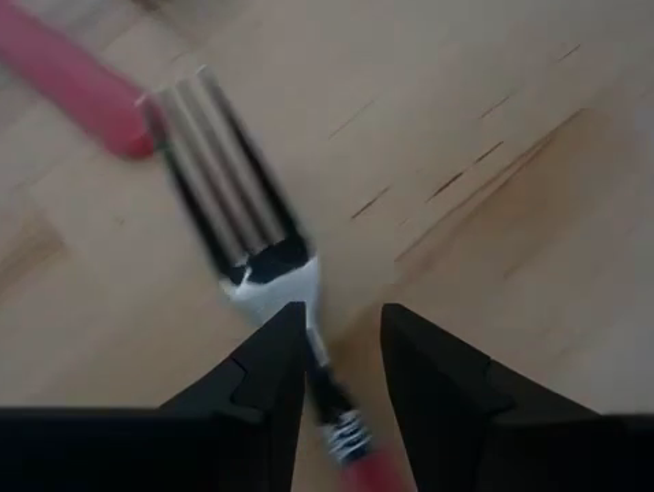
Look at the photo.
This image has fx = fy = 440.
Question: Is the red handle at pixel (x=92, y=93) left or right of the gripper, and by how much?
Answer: 7.3 centimetres left, roughly.

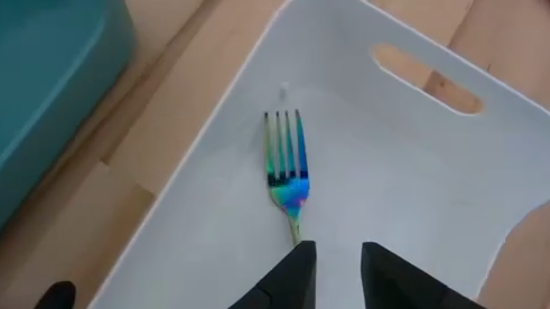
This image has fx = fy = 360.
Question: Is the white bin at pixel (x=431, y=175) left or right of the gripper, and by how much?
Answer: 6.7 centimetres right, roughly.

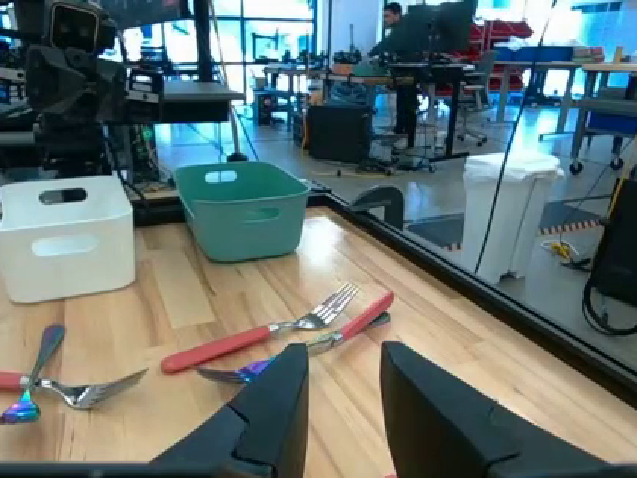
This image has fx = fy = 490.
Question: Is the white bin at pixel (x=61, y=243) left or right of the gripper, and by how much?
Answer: 24.6 centimetres left, roughly.

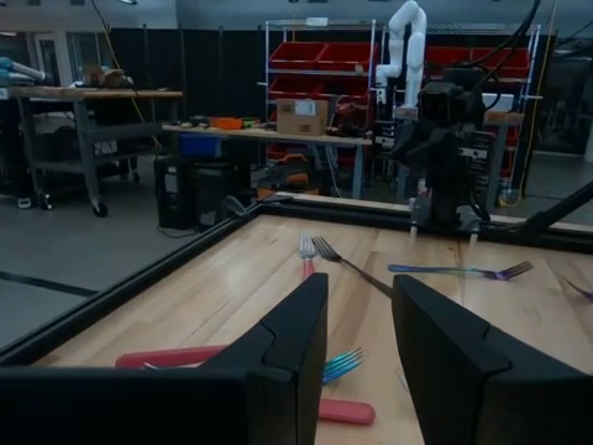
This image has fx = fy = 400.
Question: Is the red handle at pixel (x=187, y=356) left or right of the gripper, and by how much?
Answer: 14.1 centimetres left, roughly.

